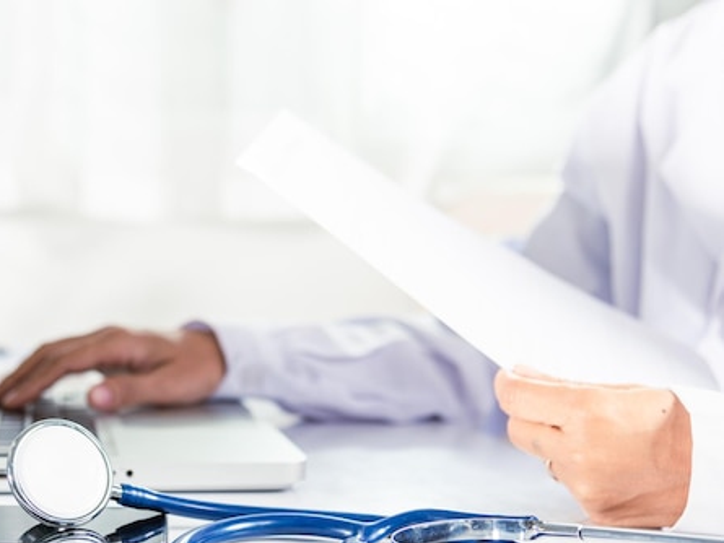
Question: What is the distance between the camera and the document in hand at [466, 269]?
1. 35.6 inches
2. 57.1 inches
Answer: 1. 35.6 inches

